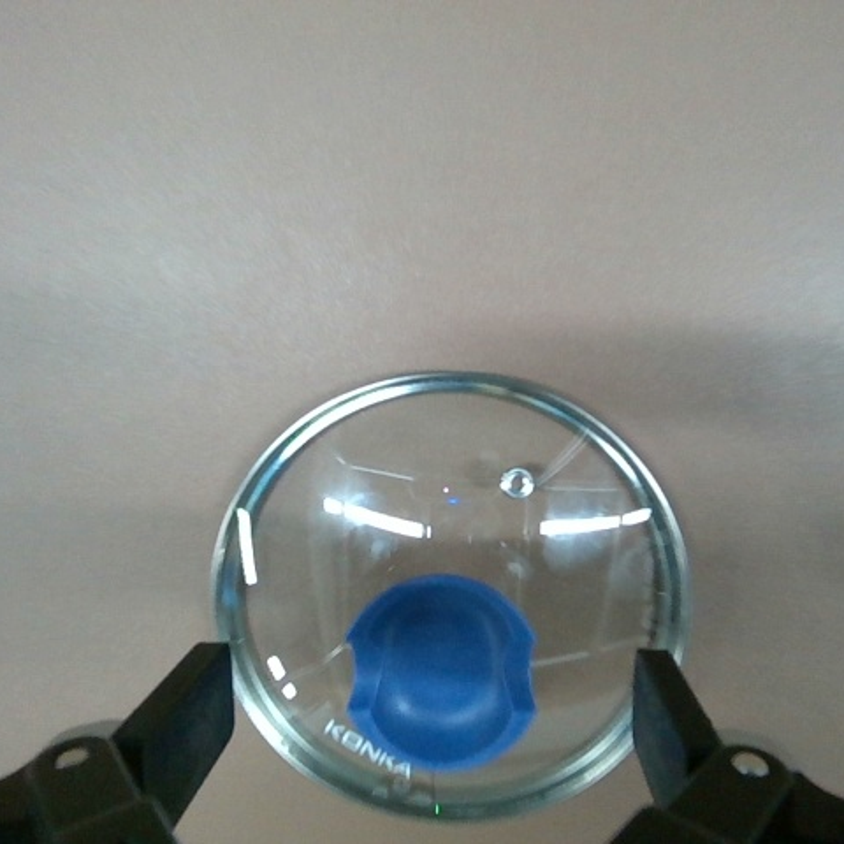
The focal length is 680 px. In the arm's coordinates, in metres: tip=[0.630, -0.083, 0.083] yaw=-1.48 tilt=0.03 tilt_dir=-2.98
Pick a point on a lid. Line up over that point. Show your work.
Lid: pixel (449, 558)
Spot straight below the gripper: (441, 625)
Gap right in the picture ≈ 0.000 m
Gap up in the picture ≈ 0.003 m
Picture right, in the arm's axes = (cos(yaw), sin(yaw)) = (cos(-1.48), sin(-1.48)) = (0.091, -0.996)
Picture up, in the arm's axes = (-sin(yaw), cos(yaw)) = (0.996, 0.091)
Move = gap right × picture right + gap up × picture up = 0.000 × (0.091, -0.996) + 0.003 × (0.996, 0.091) = (0.003, 0.000) m
Target = tip + move = (0.630, -0.083) + (0.003, 0.000) = (0.633, -0.083) m
Length of the move = √(0.003² + 0.000²) = 0.003 m
Lined up before the move (within 0.02 m)? 0.003 < 0.02, so yes
